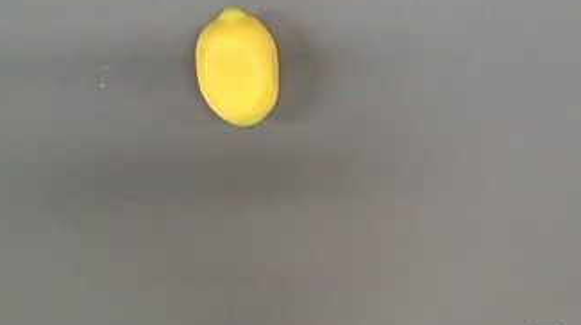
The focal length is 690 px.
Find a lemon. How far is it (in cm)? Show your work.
Position in the image: (236, 56)
Endpoints: (236, 8), (236, 124)
Size in the image = 124 - 8 = 116 px
Real size ~ 8.8 cm
Depth = focal length * real size / size in the image = 690 * 8.8 / 116 = 52.3 cm
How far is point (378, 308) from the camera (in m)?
0.608
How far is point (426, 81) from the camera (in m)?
0.564
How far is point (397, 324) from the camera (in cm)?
61.1
